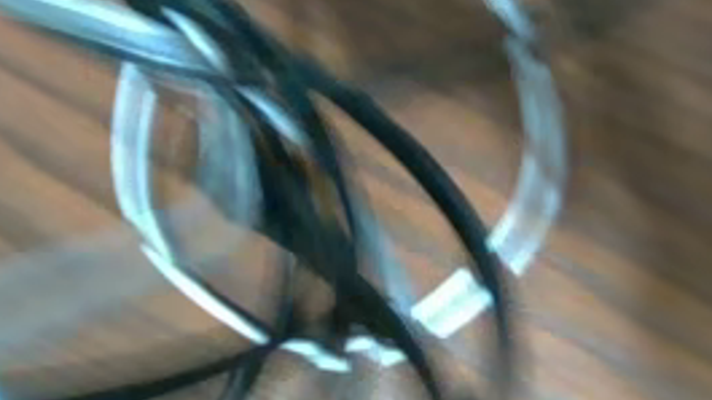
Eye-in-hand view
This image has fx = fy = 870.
Is the surface at (60, 181) at less than 15 cm from the camera? Write 1 for yes and 0 for no.
Answer:
0
Is the surface at (261, 259) at less than 34 cm from the camera? Write 1 for yes and 0 for no.
Answer:
1
Is the surface at (119, 81) at less than 40 cm from the camera? Write 1 for yes and 0 for no.
Answer:
1
Is the surface at (186, 302) at less than 9 cm from the camera? Write 1 for yes and 0 for no.
Answer:
0
Is the surface at (194, 226) at less than 15 cm from the camera? Write 1 for yes and 0 for no.
Answer:
0
Is the surface at (651, 87) at less than 14 cm from the camera? Write 1 for yes and 0 for no.
Answer:
0
